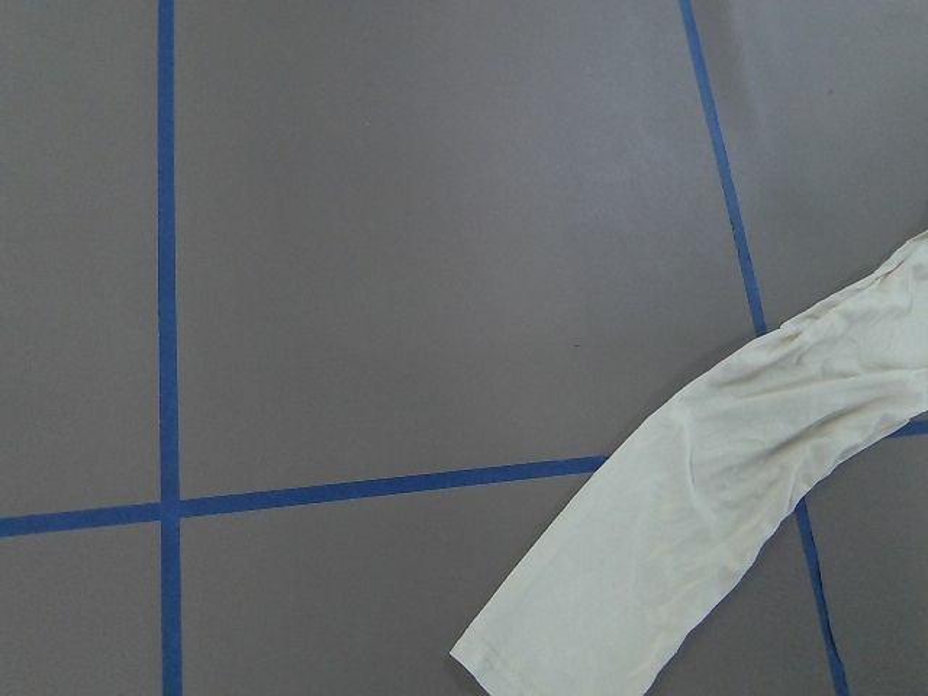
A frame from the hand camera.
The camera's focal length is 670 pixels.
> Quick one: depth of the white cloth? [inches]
17.0 in
